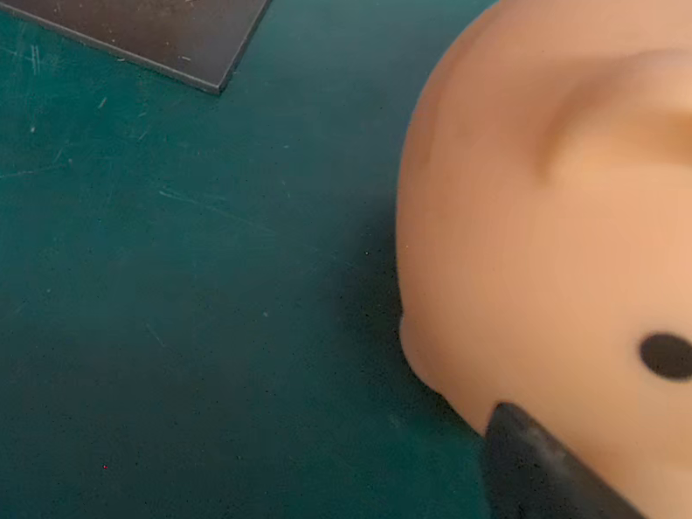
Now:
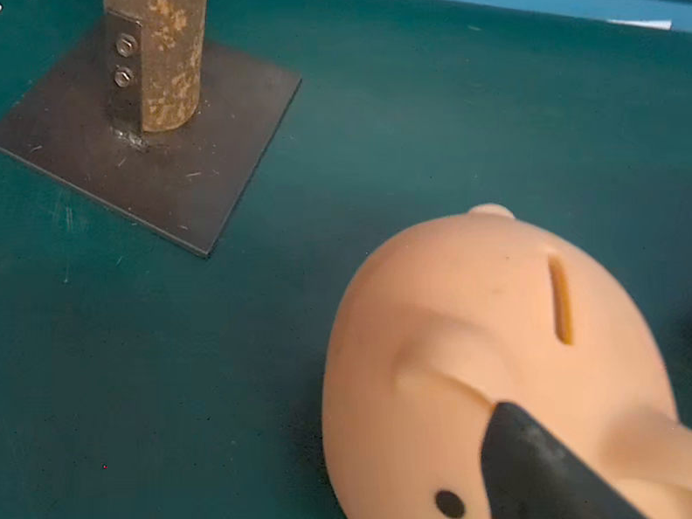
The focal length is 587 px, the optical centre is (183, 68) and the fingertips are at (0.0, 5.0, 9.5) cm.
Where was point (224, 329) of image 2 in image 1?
[245, 177]
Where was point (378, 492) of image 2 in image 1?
[514, 352]
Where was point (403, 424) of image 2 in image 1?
[569, 233]
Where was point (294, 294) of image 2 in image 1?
[337, 131]
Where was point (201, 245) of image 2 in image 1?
[209, 78]
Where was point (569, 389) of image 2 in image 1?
out of view
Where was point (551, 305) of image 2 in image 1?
out of view
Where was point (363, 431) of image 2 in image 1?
[484, 259]
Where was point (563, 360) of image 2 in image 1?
out of view
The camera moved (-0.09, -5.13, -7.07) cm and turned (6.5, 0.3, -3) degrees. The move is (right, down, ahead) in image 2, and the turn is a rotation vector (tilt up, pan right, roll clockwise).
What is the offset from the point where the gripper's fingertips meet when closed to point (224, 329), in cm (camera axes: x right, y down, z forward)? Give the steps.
In image 1: (245, 177)
Lens distortion: small, but non-square pixels can throw off triangulation
Depth by eye ≈ 25.7 cm
Right of the camera ≈ 1.8 cm
Down from the camera ≈ 10.7 cm
From the fingertips = (right, down, depth) - fingertips = (1.8, 10.7, 25.7) - (0.0, 5.0, 9.5) = (1.8, 5.7, 16.2) cm
Between the fingers? no
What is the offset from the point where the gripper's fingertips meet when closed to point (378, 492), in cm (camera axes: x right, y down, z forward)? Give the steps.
In image 1: (514, 352)
Lens distortion: small
Without the rotation = (514, 352) rotated by (-6.5, -0.3, 3) degrees = (514, 457)
Parallax in x = 514 - 378 = 136 px
Pixels from centre = 514 - 183 = 331 px
Depth = (focal length · move right - pixels from centre · move ahead) / parallax = (587 · (-0.09) - 331 · (-7.07)) / 136 = (-52.83 - (-2340.17)) / 136 = 2287.34 / 136 = 16.8 cm
Right of the camera ≈ 5.6 cm
Down from the camera ≈ 11.3 cm
From the fingertips = (right, down, depth) - fingertips = (5.6, 11.3, 16.8) - (0.0, 5.0, 9.5) = (5.6, 6.3, 7.3) cm
Between the fingers? no
